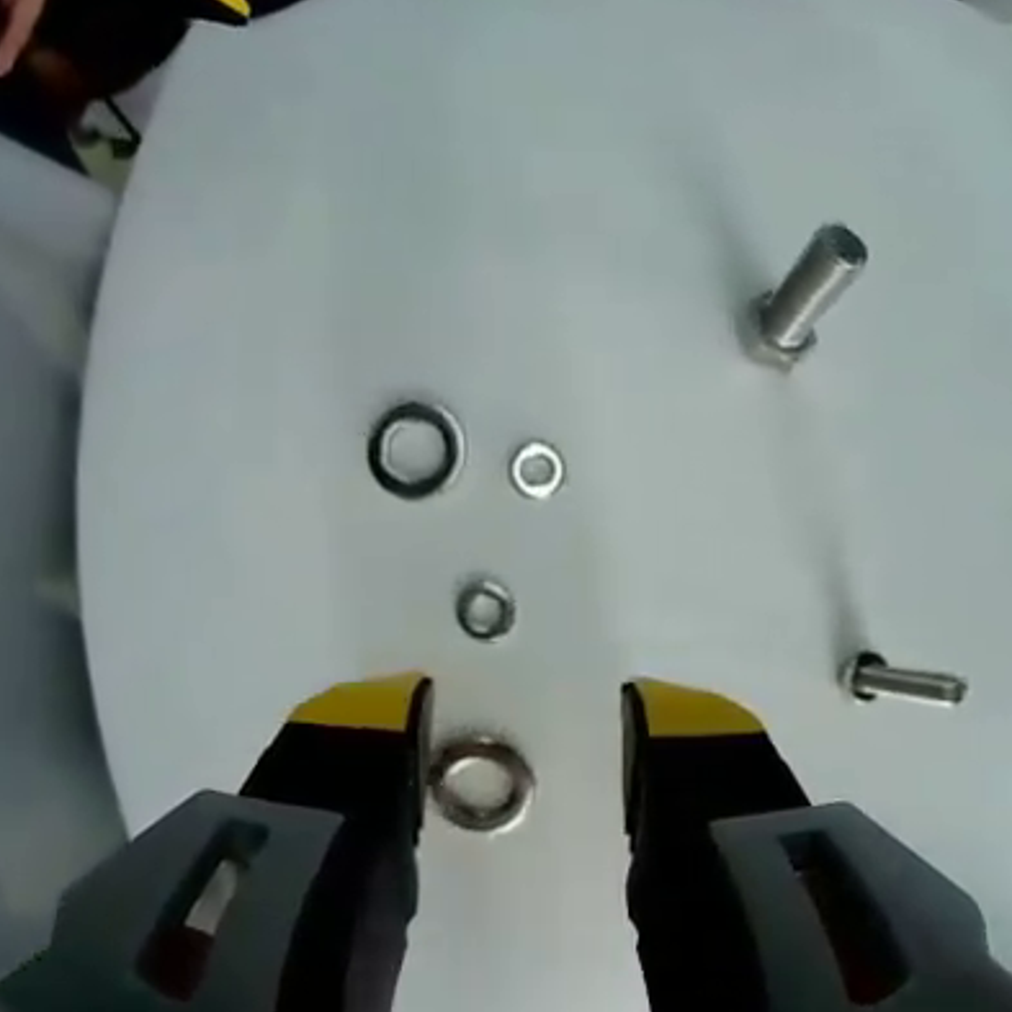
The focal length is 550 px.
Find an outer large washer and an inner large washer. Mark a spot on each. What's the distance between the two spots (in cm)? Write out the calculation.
Outer large washer: pixel (480, 778), depth ≈ 15.7 cm
Inner large washer: pixel (413, 449), depth ≈ 19.0 cm
Offset in the image plane ≈ 11.2 cm
Depth offset = 19.0 - 15.7 = 3.3 cm
Distance = √(offset in the image plane² + depth offset²) = √(11.2² + 3.3²) = 11.7 cm
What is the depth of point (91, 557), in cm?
18.5
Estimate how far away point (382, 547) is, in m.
0.182
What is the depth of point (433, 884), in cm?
14.6
